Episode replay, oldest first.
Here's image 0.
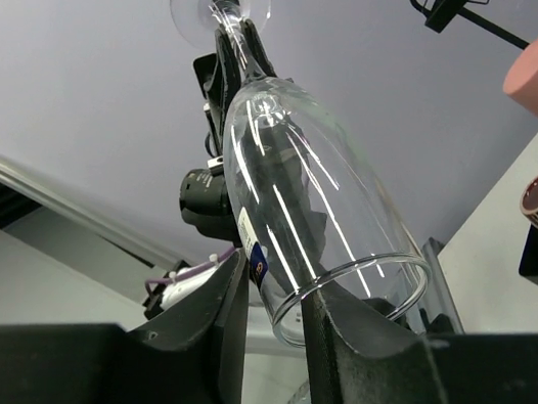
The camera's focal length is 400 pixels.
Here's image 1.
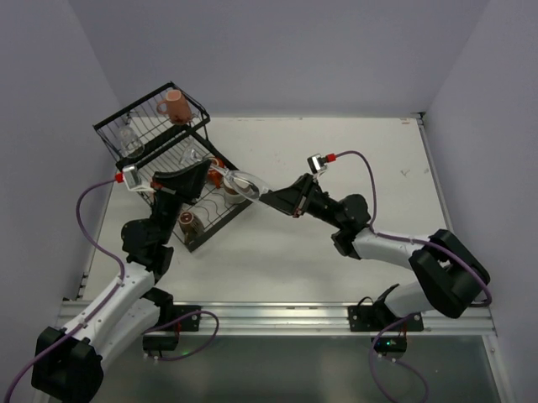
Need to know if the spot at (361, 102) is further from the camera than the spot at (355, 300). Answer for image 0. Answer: Yes.
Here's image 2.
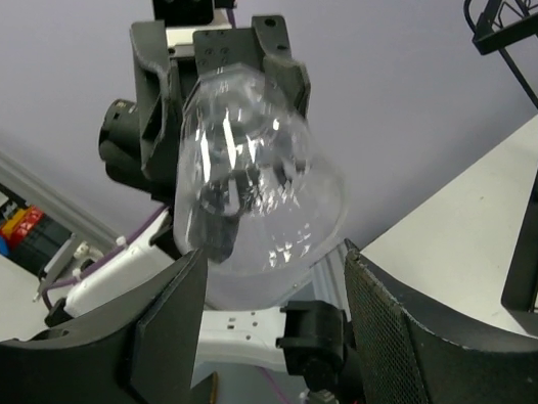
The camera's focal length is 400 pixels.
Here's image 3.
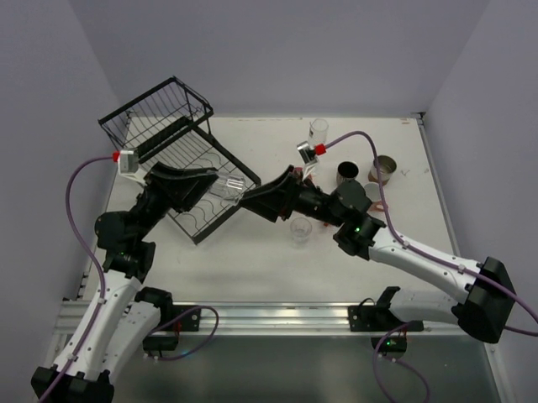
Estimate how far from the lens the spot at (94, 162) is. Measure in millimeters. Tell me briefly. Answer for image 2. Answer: 677 millimetres or so.
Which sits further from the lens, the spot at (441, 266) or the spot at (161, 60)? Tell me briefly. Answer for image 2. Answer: The spot at (441, 266) sits farther back.
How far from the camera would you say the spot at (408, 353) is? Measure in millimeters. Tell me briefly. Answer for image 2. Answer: It's roughly 76 millimetres from the lens.
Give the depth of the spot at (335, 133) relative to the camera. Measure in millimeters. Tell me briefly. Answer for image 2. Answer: It's 659 millimetres away.
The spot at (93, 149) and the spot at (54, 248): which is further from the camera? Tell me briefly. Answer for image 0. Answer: The spot at (54, 248) sits farther back.
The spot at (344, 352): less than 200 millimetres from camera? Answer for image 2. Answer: No.
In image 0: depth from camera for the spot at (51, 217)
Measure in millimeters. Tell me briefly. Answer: It's 3522 millimetres away.
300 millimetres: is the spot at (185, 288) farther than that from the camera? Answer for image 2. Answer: No.
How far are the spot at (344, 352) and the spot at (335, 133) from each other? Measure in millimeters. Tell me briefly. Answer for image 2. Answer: About 347 millimetres, straight-line.
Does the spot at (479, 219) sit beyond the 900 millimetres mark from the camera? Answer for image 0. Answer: No.
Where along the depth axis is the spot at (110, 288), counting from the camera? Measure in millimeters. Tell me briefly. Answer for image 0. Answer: Maybe 3207 millimetres.
